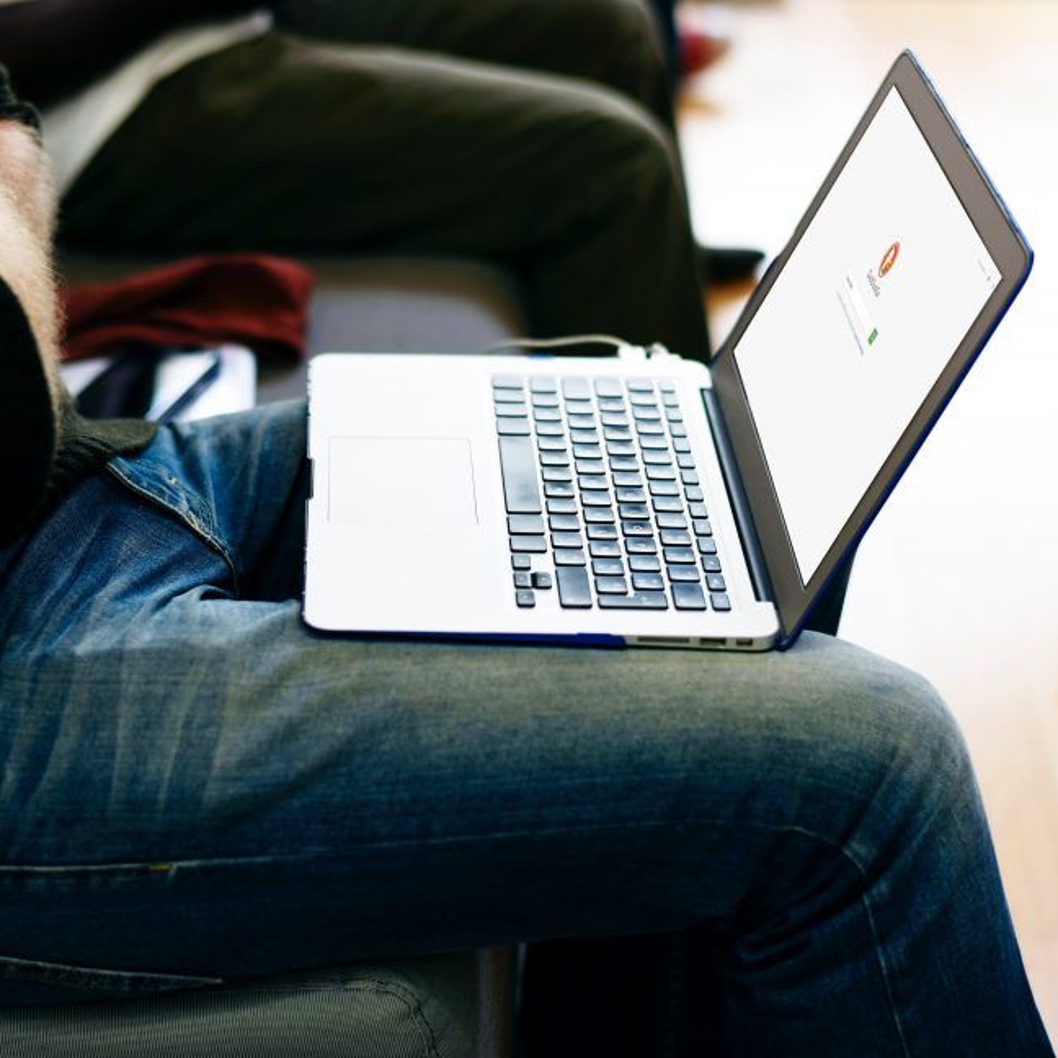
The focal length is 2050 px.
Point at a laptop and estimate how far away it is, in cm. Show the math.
Pixel: (670, 433)
Endpoints: (309, 619), (1026, 248)
Size in the image = √((1026 - 309)² + (619 - 248)²) = 807 px
True size ≈ 36.8 cm
Depth = focal length · true size / size in the image = 2050 · 36.8 / 807 = 93.5 cm
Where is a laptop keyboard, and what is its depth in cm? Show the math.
Pixel: (604, 495)
Endpoints: (533, 376), (673, 609)
Size in the image = √((673 - 533)² + (609 - 376)²) = 272 px
True size ≈ 12.6 cm
Depth = focal length · true size / size in the image = 2050 · 12.6 / 272 = 95.0 cm
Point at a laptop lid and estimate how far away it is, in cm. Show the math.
Pixel: (862, 333)
Endpoints: (781, 629), (942, 108)
Size in the image = √((942 - 781)² + (629 - 108)²) = 545 px
True size ≈ 24.3 cm
Depth = focal length · true size / size in the image = 2050 · 24.3 / 545 = 91.4 cm
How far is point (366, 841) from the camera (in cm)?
84.5
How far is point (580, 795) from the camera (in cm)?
84.4
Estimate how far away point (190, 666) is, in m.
0.868
